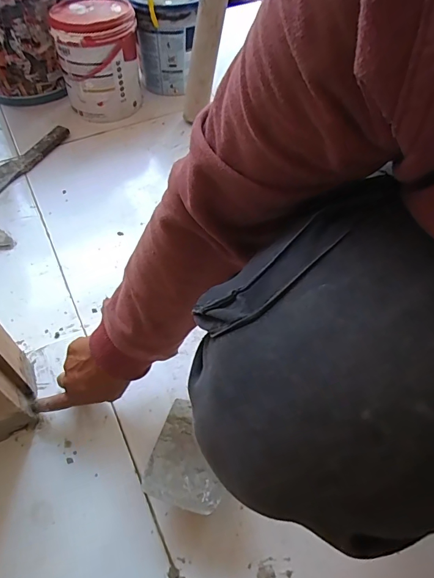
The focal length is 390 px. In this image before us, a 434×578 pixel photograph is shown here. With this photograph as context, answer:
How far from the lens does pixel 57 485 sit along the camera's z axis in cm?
44.1

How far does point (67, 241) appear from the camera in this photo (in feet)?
2.191

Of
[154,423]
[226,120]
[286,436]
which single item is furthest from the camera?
[154,423]

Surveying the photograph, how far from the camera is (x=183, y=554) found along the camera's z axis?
415mm

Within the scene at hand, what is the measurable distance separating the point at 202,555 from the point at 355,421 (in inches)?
13.67

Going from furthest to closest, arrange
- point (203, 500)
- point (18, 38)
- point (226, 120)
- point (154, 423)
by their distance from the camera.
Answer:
1. point (18, 38)
2. point (154, 423)
3. point (203, 500)
4. point (226, 120)

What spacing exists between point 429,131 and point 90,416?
0.471m

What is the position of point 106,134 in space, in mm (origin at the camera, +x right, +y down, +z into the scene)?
(-253, -354, 871)

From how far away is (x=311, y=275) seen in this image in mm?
198

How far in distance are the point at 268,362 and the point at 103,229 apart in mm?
585

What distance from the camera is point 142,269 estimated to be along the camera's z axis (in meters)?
0.358

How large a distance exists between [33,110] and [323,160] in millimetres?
940

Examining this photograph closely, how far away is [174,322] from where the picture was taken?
1.273 ft

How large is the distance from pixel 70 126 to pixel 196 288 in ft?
2.237

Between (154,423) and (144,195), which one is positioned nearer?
(154,423)

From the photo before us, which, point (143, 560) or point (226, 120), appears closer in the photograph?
point (226, 120)

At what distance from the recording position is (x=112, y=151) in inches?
33.08

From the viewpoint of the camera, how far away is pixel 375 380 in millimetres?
169

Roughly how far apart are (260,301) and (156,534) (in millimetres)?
358

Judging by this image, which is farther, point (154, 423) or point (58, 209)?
point (58, 209)

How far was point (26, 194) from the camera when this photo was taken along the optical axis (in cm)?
73.5

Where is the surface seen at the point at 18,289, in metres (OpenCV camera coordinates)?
(-0.327, 0.002, 0.615)

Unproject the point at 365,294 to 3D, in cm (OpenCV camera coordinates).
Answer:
(6.7, 0.2, 18.5)
